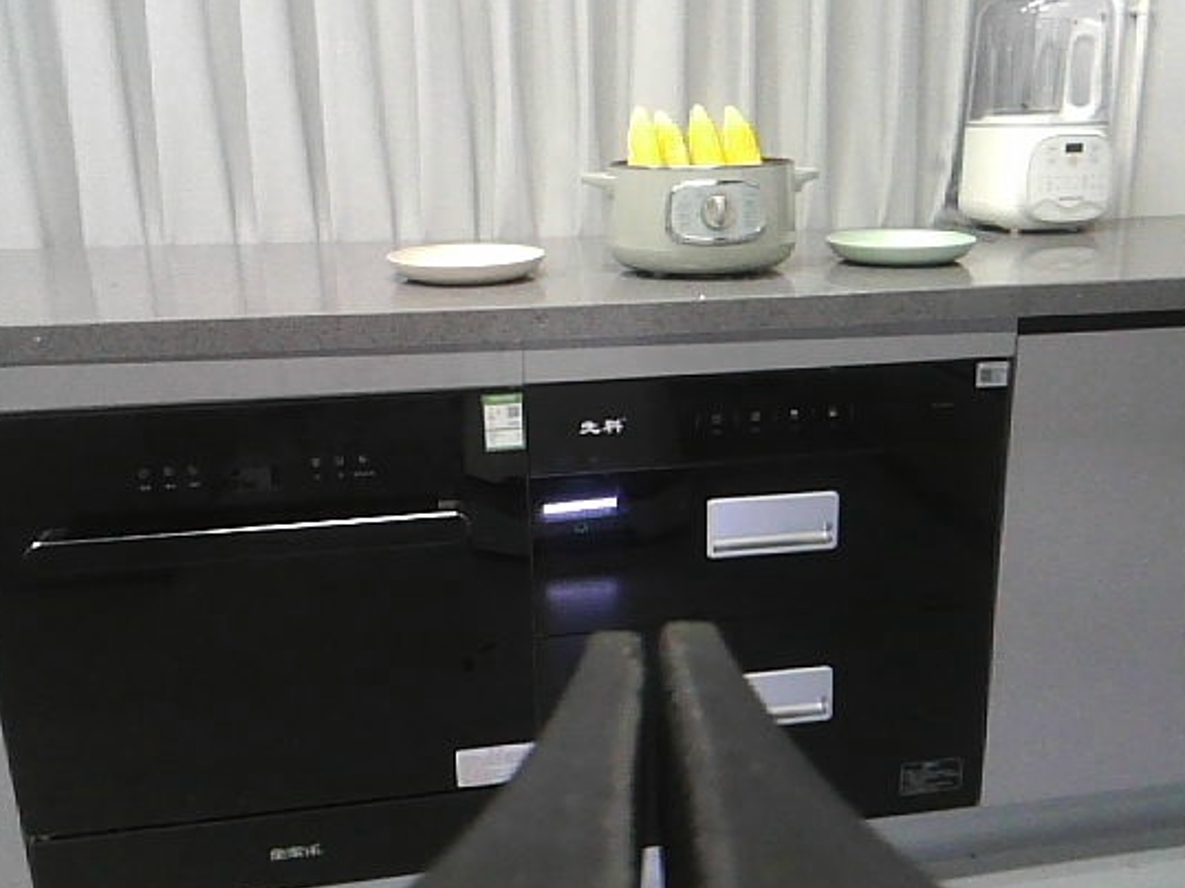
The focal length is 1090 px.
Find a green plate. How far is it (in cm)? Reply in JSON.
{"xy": [899, 245], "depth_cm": 138.8}
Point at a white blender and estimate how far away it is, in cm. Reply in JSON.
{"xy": [1040, 109], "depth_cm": 174.0}
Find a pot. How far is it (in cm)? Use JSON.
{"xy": [701, 219], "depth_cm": 127.4}
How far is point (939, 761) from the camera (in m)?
1.45
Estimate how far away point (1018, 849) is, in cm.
152.8
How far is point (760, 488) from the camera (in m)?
1.29
